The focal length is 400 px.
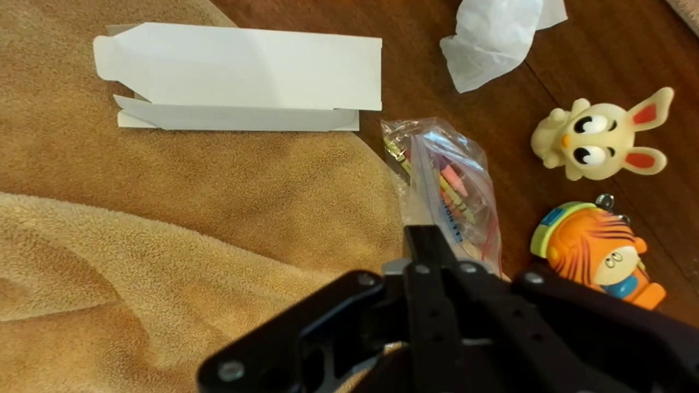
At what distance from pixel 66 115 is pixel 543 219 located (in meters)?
0.430

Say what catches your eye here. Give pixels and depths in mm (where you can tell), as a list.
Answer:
- clear plastic bag [477,163]
- white box [261,71]: 286 mm
- pink crayon [454,180]: 355 mm
- rabbit toy [594,140]: 305 mm
- orange toy car [598,254]: 373 mm
- blue lettered strip [452,221]

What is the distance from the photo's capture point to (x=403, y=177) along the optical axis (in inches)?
14.51

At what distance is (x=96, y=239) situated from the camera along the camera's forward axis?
0.296 meters

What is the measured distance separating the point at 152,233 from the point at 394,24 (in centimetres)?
26.3

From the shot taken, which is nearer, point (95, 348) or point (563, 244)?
point (95, 348)

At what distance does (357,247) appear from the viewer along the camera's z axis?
0.370 meters

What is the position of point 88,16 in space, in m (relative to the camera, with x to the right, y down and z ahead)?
(-0.195, -0.136, 0.296)

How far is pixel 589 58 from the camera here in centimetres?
38.5

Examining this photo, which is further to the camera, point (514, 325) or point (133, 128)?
point (133, 128)

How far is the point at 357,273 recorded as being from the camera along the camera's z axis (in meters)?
0.122

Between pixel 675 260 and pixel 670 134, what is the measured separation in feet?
0.467

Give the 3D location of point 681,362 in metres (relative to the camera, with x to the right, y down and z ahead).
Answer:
(0.072, 0.036, 0.088)

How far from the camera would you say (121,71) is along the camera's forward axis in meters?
0.263

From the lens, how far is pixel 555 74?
0.383 metres

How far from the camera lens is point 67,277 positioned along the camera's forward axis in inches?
11.78

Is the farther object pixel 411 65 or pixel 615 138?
pixel 411 65

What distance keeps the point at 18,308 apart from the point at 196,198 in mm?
146
